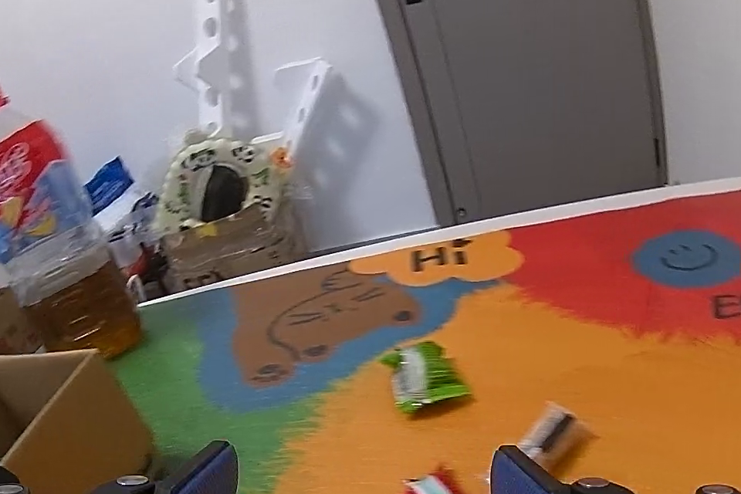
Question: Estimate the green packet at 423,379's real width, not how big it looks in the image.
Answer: 1.5in.

